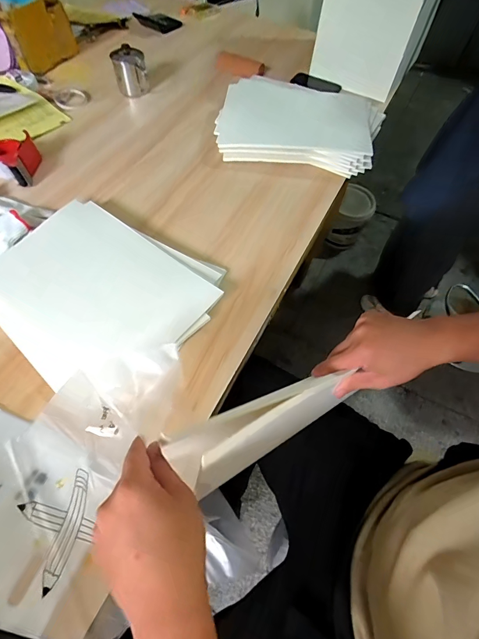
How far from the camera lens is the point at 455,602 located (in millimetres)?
275

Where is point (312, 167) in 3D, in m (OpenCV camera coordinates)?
(0.185, -0.379, 0.877)

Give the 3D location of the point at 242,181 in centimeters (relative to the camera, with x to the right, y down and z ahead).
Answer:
(1.0, -34.5, 88.3)

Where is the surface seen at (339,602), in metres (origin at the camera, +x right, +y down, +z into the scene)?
(0.118, 0.334, 0.408)

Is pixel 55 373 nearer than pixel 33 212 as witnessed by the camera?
Yes

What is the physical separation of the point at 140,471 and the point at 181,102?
1.114m

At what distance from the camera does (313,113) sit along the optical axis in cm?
95.3

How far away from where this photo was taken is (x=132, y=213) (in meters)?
0.769

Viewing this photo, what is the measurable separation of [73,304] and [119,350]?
139mm

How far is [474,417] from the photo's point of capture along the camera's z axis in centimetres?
133.8

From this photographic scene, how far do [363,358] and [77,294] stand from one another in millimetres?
529

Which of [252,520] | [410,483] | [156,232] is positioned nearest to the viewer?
[410,483]

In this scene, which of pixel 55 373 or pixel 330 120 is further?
pixel 330 120

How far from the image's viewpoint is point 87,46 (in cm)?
112.5

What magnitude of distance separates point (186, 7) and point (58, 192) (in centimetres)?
100.8

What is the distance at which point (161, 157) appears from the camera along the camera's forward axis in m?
0.820

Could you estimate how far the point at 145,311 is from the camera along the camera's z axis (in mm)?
640

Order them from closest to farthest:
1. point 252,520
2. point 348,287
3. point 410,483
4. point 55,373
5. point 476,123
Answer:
point 410,483, point 55,373, point 476,123, point 252,520, point 348,287

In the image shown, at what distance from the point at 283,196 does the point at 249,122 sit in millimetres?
357

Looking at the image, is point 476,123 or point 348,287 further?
point 348,287

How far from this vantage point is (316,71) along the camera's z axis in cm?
116.7

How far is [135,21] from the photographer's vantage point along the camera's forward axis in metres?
1.247

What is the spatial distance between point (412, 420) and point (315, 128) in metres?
1.119
